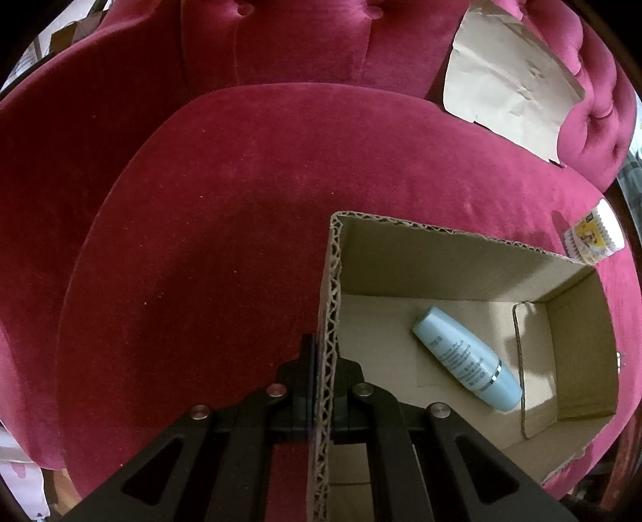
**Question:** farther from camera: the spot at <301, 70> than the pale blue bottle @ <467, 359>? (Y/N)
**Answer:** Y

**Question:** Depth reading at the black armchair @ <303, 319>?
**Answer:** black armchair not visible

**Question:** At which pixel can you see the crimson velvet armchair, and how far away, in cm?
**Answer:** <224, 209>, 16.4 cm

**Question:** So how far away from us is the spot at <462, 162> in this picture?
**Answer:** around 20.9 cm

